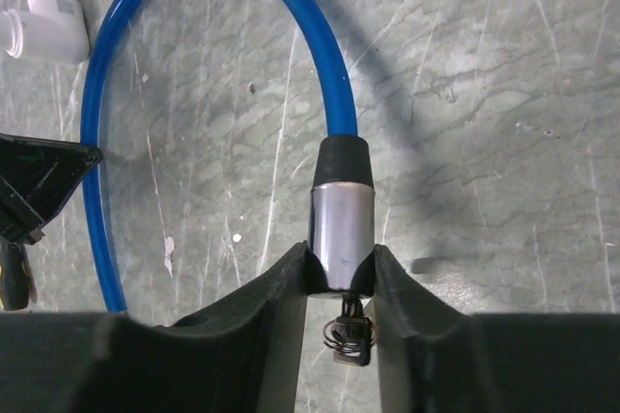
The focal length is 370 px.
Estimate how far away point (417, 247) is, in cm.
17.7
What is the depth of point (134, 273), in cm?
32.2
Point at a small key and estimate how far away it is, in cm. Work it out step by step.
Pixel: (352, 331)
Endpoints: (347, 294), (347, 363)
Size in the image = 363 - 294 = 69 px
Actual size ~ 2.4 cm
Distance from the camera = focal length * actual size / size in the image = 370 * 2.4 / 69 = 12.9 cm
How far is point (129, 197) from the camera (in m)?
0.309
